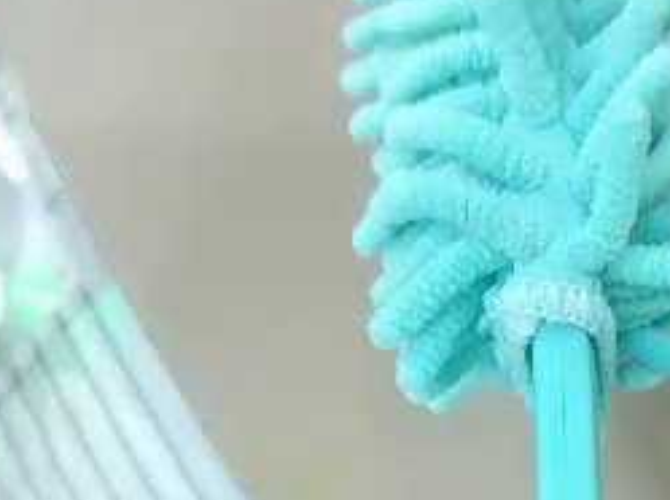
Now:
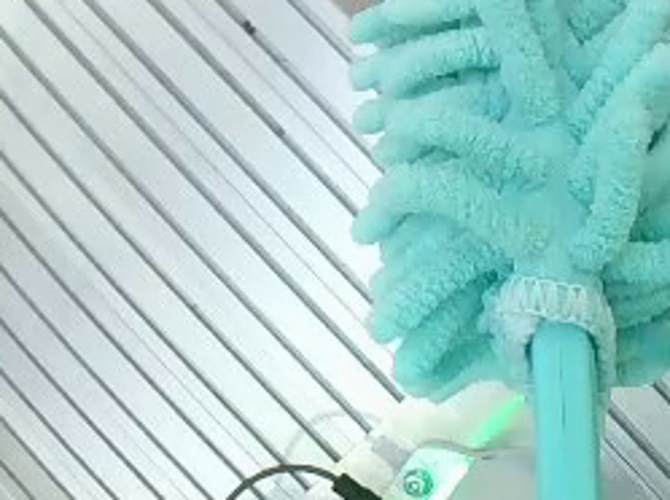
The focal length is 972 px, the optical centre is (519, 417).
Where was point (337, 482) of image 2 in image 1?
out of view
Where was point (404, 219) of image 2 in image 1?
moved
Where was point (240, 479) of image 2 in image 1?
out of view
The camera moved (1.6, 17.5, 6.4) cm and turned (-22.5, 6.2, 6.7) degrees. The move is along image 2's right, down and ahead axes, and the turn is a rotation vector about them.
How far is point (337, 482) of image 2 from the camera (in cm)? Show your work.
Same point in image 1: out of view, so can't triangulate
Depth ≈ 54.3 cm
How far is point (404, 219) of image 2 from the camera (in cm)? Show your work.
Same point in image 1: it moved, so can't triangulate
Depth ≈ 14.8 cm
